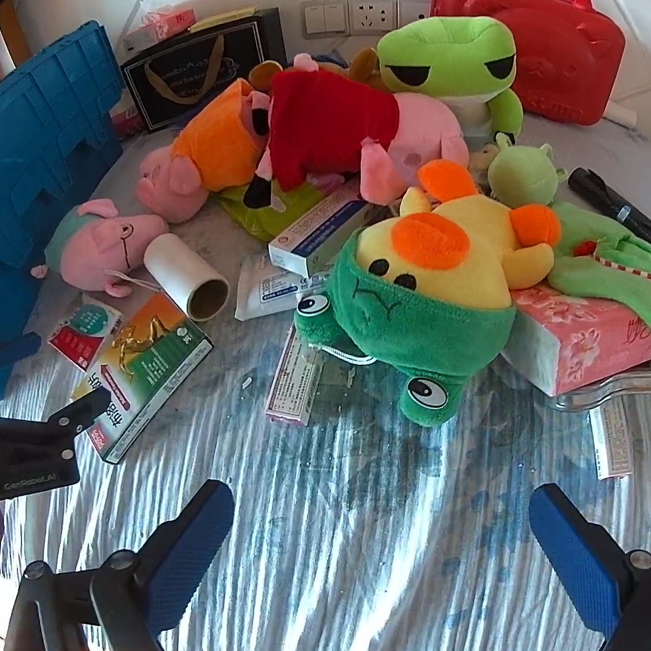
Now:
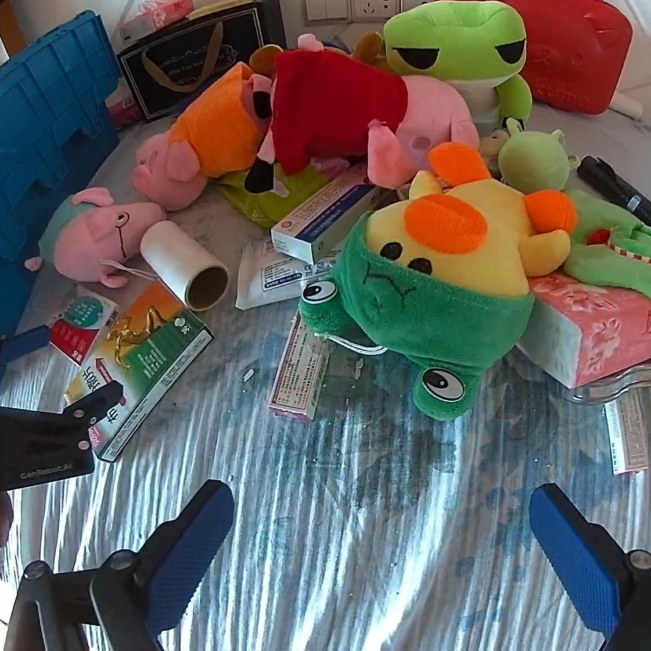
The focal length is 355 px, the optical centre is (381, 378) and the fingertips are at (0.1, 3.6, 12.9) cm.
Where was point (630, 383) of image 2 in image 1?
[613, 391]
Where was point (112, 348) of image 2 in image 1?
[117, 355]
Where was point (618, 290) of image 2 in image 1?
[600, 301]
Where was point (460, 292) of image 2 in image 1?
[442, 306]
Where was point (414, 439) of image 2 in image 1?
[402, 445]
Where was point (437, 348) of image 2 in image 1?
[422, 359]
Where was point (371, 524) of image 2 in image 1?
[361, 525]
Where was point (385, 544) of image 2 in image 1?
[374, 544]
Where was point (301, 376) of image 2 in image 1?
[296, 384]
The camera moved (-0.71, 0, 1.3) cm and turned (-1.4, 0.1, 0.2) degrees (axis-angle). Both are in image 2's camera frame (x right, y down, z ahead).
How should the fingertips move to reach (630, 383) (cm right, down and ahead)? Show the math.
Match in image 1: (613, 391)
Lens distortion: too large to triangulate
Depth by eye ≈ 19.6 cm
Right of the camera ≈ 16.8 cm
Down from the camera ≈ 0.3 cm
From the fingertips = (right, down, depth) − fingertips = (16.8, 0.3, 19.6) − (0.1, 3.6, 12.9) = (16.7, -3.3, 6.7) cm
Between the fingers? no
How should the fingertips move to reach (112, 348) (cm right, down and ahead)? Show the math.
Match in image 1: (117, 355)
Lens distortion: too large to triangulate
Depth by eye ≈ 23.5 cm
Right of the camera ≈ -22.7 cm
Down from the camera ≈ -2.6 cm
From the fingertips = (right, down, depth) − fingertips = (-22.7, -2.6, 23.5) − (0.1, 3.6, 12.9) = (-22.8, -6.2, 10.6) cm
Between the fingers? no
